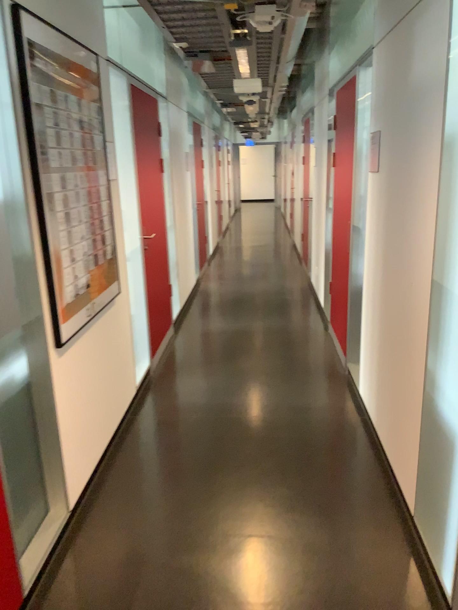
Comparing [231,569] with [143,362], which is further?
[143,362]

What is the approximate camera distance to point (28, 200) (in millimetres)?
1914

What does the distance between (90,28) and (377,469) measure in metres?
2.71

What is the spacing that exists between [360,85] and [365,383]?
1.91m

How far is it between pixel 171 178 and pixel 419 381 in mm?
3470

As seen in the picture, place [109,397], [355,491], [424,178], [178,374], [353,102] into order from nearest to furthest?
1. [424,178]
2. [355,491]
3. [109,397]
4. [353,102]
5. [178,374]

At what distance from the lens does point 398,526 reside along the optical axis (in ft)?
7.30

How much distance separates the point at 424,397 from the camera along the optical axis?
1.99 meters

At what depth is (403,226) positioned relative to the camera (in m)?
2.28

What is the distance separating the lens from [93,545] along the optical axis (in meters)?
2.19

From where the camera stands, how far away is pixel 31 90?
188 cm

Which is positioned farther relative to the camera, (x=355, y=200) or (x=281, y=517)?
(x=355, y=200)

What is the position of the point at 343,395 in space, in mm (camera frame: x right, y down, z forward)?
(793, 668, 3484)

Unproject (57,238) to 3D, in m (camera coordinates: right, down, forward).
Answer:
(-0.70, -0.25, 2.08)

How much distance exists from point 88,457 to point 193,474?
0.55 metres

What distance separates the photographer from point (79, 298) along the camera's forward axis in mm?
2352

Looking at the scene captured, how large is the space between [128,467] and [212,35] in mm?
2727

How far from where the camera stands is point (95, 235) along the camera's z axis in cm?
255

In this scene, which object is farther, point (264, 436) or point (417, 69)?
point (264, 436)

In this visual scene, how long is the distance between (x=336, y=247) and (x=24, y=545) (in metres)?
3.07

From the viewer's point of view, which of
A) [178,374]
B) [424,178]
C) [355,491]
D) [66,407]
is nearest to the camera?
[424,178]

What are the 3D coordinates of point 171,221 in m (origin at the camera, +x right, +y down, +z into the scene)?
(-0.53, -0.73, 4.82)

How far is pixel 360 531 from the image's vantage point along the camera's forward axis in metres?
2.21
